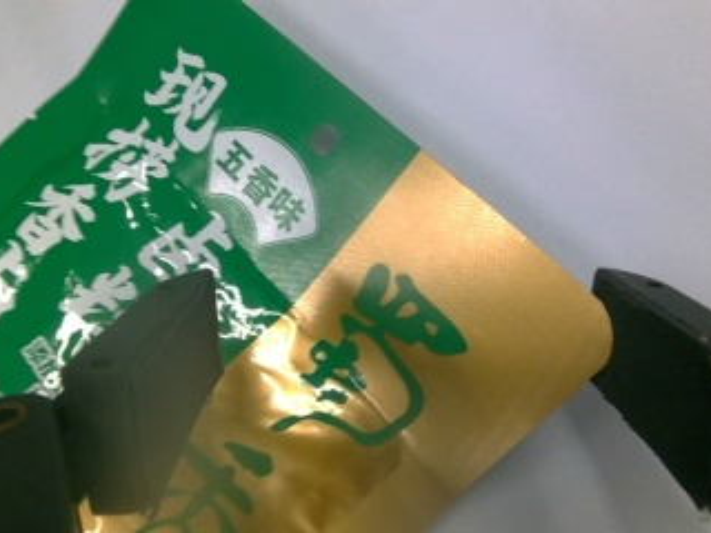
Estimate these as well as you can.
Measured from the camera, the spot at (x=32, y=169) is 5.6 inches away.
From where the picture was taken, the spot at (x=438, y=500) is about 4.2 inches away.
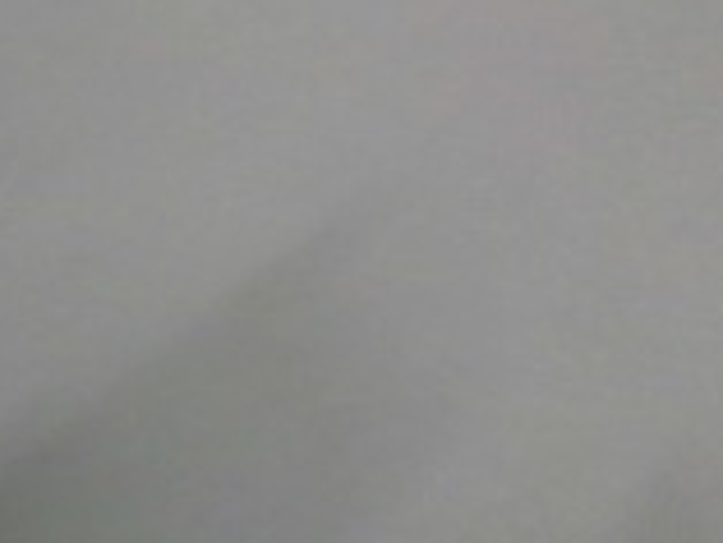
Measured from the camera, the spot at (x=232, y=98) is 6.8 inches away.
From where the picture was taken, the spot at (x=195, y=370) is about 5.8 inches away.
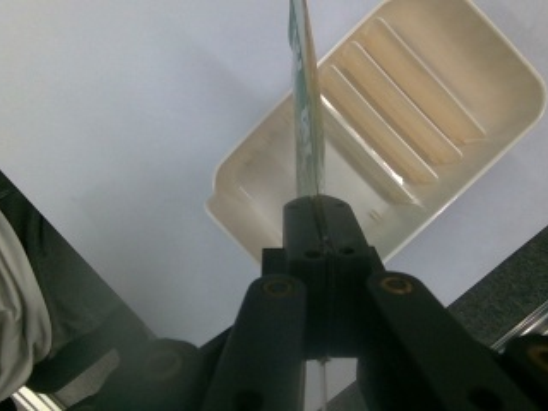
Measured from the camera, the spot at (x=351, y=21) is 13.4 inches away.
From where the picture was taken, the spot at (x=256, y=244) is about 12.5 inches away.
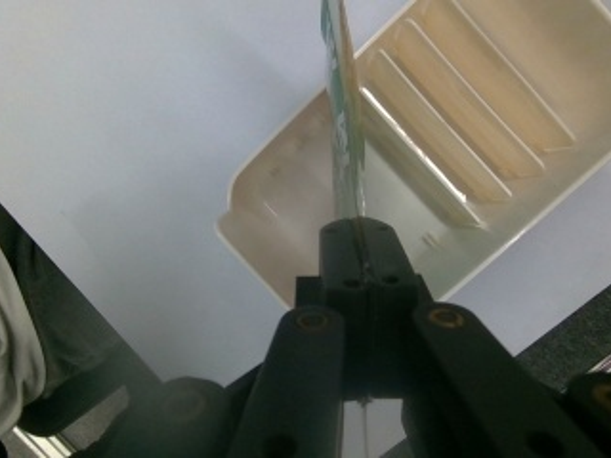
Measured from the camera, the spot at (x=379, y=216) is 12.5 inches away.
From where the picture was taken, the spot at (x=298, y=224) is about 12.9 inches away.
